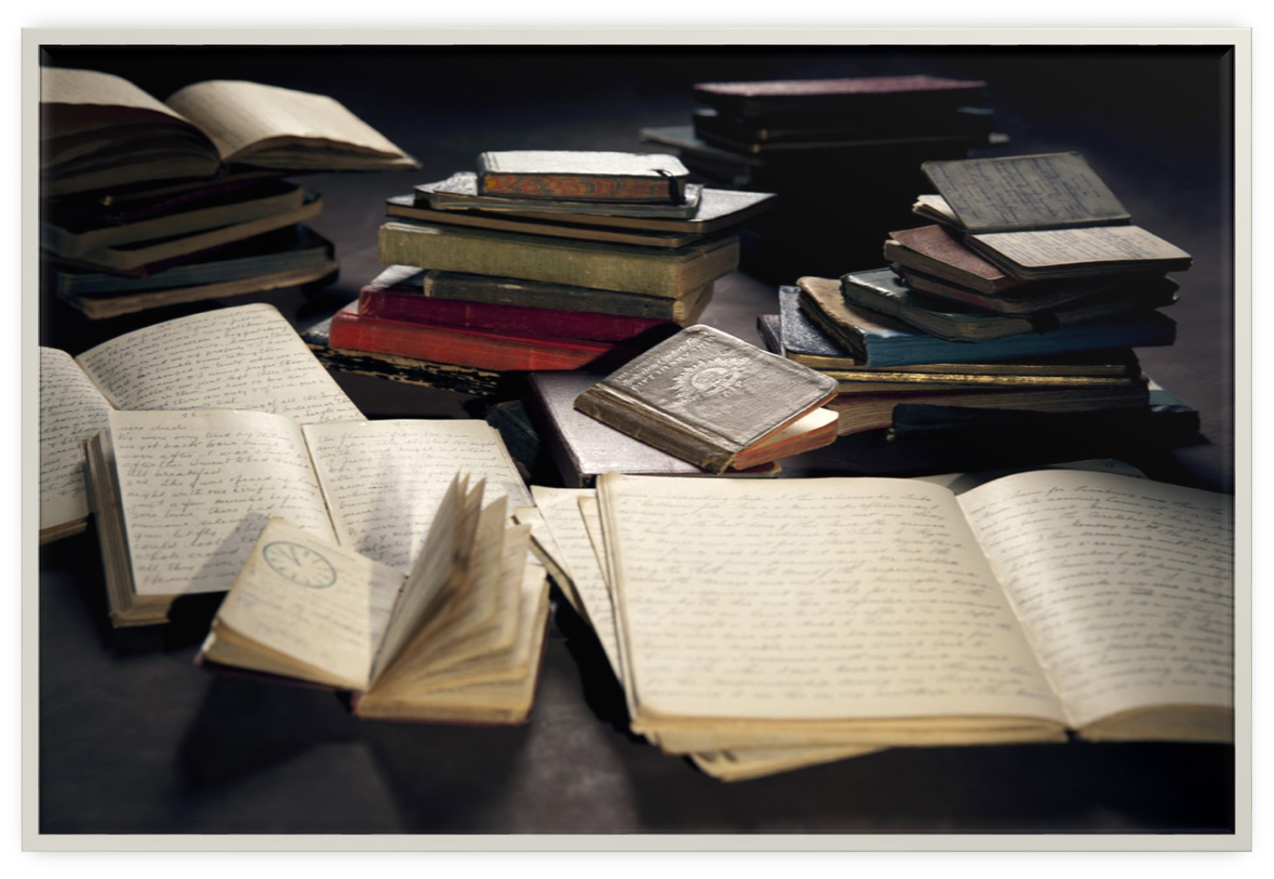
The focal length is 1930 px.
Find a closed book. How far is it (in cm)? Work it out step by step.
Position in the image: (933, 349)
Opposite edges: (803, 311), (1170, 344)
Span in pixels = √((1170 - 803)² + (344 - 311)²) = 368 px
True span ≈ 20.2 cm
Depth = focal length × true span / span in pixels = 1930 × 20.2 / 368 = 105.9 cm
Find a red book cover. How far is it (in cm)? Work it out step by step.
Position in the image: (495, 317)
Opposite edges: (361, 295), (677, 330)
Span in pixels = √((677 - 361)² + (330 - 295)²) = 318 px
True span ≈ 18.6 cm
Depth = focal length × true span / span in pixels = 1930 × 18.6 / 318 = 112.9 cm
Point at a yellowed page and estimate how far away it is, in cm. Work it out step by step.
Position in the image: (812, 604)
Opposite edges: (609, 558), (1030, 650)
Span in pixels = √((1030 - 609)² + (650 - 558)²) = 431 px
True span ≈ 18.8 cm
Depth = focal length × true span / span in pixels = 1930 × 18.8 / 431 = 84.2 cm
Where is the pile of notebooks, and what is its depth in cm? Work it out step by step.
Position in the image: (537, 269)
Opposite edges: (307, 334), (766, 204)
Span in pixels = √((766 - 307)² + (334 - 204)²) = 477 px
True span ≈ 27.6 cm
Depth = focal length × true span / span in pixels = 1930 × 27.6 / 477 = 111.7 cm
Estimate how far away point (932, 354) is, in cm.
105.1
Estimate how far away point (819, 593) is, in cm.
85.1
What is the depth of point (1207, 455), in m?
1.05
